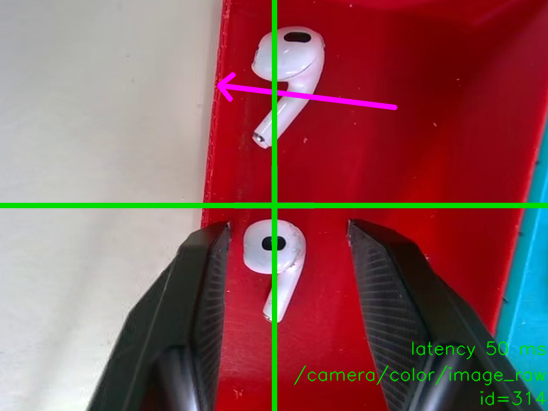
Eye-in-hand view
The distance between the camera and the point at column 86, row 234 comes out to 11.2 centimetres.
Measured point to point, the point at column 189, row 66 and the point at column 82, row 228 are 6.2 centimetres apart.
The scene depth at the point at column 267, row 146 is 10.5 centimetres.
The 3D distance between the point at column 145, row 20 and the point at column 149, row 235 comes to 6.6 centimetres.
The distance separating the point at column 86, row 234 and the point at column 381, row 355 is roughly 9.5 centimetres.
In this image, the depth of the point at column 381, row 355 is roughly 7.4 centimetres.
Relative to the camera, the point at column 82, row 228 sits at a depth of 11.2 centimetres.
